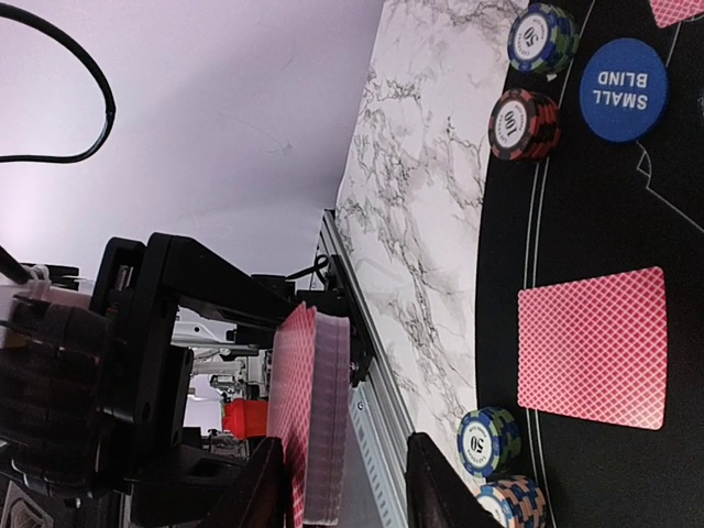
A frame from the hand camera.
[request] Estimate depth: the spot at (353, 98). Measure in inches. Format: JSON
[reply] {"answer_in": 21.3}
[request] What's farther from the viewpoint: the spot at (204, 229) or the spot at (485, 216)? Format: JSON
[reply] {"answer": "spot at (204, 229)"}
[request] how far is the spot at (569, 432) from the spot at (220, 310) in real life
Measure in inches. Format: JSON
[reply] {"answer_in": 6.5}
